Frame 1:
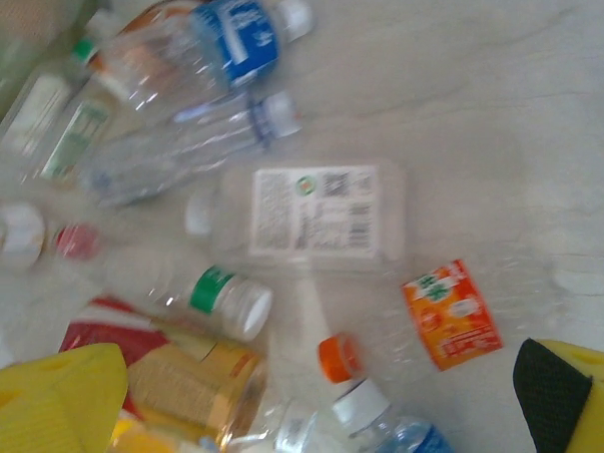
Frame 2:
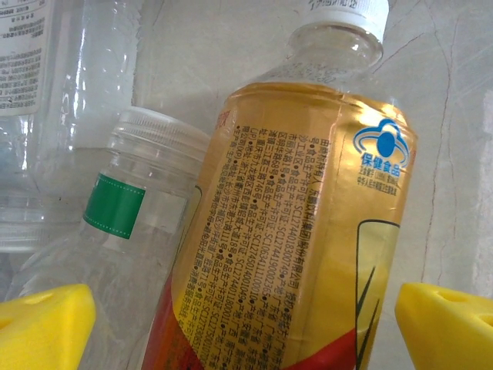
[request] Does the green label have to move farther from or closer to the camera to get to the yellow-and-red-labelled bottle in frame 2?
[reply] closer
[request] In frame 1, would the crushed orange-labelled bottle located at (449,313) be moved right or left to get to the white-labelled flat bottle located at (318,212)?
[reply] left
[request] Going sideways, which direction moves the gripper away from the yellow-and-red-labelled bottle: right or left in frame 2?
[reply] left
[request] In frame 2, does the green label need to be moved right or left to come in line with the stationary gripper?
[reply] right
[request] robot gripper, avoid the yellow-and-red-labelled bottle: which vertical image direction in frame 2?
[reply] down
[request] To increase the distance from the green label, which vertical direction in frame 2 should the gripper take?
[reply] down
